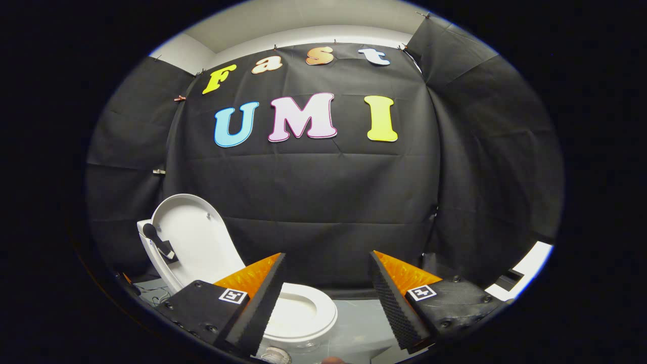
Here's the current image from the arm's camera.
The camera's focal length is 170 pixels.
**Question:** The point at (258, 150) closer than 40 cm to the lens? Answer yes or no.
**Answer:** no

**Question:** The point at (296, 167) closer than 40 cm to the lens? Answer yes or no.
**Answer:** no

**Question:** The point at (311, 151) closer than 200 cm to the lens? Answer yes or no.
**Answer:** yes

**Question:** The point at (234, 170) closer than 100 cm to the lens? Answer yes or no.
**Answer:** yes

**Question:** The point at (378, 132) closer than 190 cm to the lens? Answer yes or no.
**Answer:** yes

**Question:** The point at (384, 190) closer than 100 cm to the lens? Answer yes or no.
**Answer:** yes

